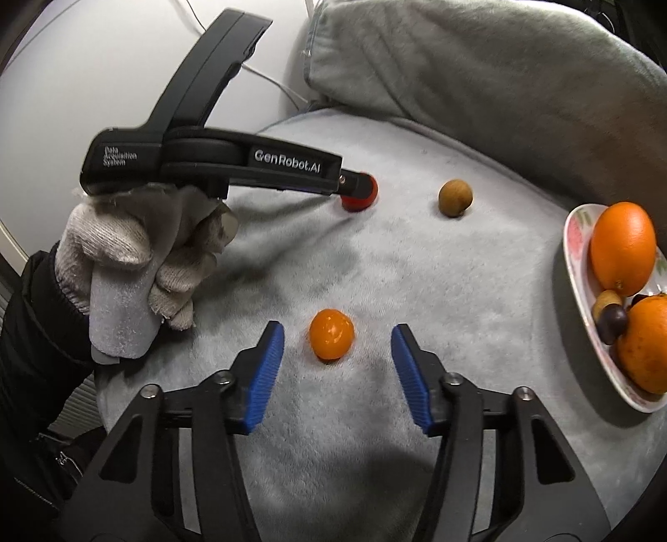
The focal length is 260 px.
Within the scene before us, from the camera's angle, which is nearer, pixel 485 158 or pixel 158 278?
pixel 158 278

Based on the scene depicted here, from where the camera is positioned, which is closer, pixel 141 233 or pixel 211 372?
pixel 141 233

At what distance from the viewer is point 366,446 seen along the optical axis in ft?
0.331

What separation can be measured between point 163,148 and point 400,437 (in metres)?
0.166

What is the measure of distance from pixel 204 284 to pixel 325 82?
1.077 feet

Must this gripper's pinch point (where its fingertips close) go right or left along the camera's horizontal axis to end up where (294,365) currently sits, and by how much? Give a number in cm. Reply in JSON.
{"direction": "left", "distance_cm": 2.4}

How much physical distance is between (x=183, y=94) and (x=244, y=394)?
120 millimetres

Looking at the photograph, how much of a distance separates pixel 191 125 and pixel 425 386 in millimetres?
134

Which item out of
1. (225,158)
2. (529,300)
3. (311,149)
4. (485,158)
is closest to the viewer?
(225,158)

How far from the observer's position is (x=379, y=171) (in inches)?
9.47

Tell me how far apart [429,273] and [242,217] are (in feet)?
0.558

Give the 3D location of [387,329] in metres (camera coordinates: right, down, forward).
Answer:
(0.030, 0.038, 0.142)

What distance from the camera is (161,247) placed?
0.344 feet

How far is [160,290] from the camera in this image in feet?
0.386

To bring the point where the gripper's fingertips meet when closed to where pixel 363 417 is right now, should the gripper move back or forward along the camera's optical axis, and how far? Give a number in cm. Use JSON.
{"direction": "back", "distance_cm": 1.8}

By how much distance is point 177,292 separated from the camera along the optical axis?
0.125 m

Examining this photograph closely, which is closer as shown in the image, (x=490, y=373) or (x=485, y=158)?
(x=490, y=373)

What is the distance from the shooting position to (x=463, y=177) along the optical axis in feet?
0.713

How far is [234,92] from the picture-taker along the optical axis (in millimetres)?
311

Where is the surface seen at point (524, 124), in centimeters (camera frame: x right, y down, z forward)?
(17.9, -13.2, 16.6)

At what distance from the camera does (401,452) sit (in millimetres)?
96

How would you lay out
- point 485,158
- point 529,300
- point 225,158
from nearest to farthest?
1. point 225,158
2. point 529,300
3. point 485,158

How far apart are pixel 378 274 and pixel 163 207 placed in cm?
13.2

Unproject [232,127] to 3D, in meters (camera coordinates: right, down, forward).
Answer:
(-0.164, -0.219, 0.348)

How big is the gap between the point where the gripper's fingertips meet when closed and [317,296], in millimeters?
39

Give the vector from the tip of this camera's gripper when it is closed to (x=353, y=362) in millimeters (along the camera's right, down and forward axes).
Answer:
(9, 17, 2)

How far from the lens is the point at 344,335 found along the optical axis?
129mm
